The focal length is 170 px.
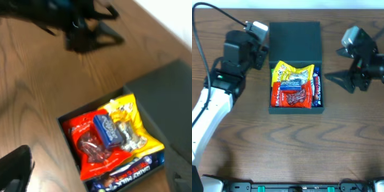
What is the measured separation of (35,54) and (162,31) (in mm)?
472

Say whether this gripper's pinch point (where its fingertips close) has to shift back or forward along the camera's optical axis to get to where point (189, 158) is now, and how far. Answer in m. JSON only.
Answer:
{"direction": "back", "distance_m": 0.020}

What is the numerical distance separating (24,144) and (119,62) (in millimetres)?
375

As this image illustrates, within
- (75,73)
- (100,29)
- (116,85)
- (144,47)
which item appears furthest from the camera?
(144,47)

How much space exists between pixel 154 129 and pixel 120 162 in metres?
0.103

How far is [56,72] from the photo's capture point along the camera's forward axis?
57.0 cm

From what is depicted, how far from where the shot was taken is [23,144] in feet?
1.491

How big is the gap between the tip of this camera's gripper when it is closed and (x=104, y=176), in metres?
0.268

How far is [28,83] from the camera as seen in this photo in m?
0.558

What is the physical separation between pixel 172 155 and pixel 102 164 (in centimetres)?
27.3

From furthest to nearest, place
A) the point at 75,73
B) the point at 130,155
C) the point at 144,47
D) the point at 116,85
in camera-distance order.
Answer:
the point at 144,47 → the point at 75,73 → the point at 116,85 → the point at 130,155

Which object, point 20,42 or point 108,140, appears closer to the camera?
point 108,140

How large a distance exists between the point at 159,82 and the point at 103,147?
209mm

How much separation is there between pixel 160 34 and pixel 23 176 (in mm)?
655

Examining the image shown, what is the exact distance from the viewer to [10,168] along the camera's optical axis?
0.076 metres

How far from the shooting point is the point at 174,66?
445 millimetres

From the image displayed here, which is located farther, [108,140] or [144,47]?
[144,47]

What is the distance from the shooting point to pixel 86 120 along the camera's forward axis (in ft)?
1.349

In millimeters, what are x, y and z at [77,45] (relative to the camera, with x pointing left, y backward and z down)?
(29, -274, -80)

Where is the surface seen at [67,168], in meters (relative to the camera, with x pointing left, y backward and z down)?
(0.067, -0.415, 0.173)

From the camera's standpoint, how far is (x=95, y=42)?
0.938 ft

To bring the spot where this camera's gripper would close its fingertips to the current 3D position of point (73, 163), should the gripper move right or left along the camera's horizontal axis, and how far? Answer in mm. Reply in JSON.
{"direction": "left", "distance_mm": 54}

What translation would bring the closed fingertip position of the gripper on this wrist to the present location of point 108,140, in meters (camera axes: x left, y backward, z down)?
(-0.026, -0.256, 0.056)

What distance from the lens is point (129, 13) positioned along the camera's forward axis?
70.0 centimetres

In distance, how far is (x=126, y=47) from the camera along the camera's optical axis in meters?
0.604

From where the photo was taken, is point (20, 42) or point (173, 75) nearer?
point (173, 75)

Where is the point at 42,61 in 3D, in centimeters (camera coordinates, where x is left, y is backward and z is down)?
(18.4, -60.0, -12.0)
